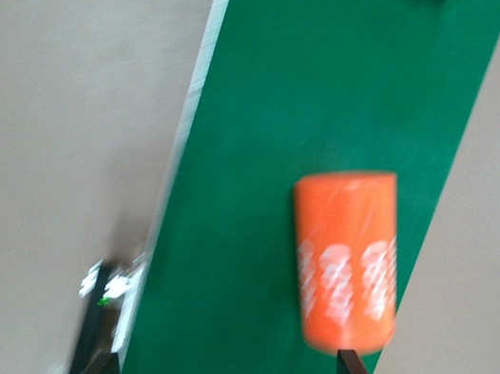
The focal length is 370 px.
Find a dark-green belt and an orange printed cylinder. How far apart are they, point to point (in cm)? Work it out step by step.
Dark-green belt: at (327, 102), depth ~ 18.5 cm
Orange printed cylinder: at (346, 264), depth ~ 17.3 cm
Gap across the image ~ 8.0 cm
Depth gap = 18.5 - 17.3 = 1.2 cm
Straight-line distance = sqrt(gap across the image**2 + depth gap**2) = sqrt(8.0**2 + 1.2**2) = 8.1 cm
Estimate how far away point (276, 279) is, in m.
0.196
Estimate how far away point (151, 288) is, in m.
0.182
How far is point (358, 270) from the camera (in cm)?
17.2
